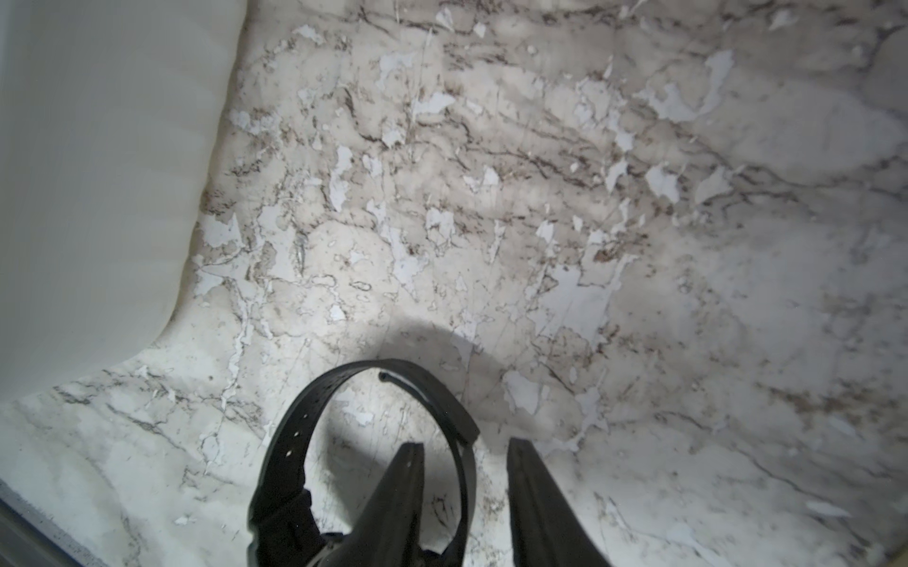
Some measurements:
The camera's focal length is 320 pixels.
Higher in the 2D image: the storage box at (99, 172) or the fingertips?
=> The storage box at (99, 172).
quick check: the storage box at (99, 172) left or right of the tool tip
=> Left.
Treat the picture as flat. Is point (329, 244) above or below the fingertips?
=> Above.
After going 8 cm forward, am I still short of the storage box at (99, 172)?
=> No.
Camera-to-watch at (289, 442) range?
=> 11.3 cm.
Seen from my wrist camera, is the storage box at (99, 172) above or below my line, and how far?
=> 7.3 cm up.
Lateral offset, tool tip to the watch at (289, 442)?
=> 6.0 cm to the left.
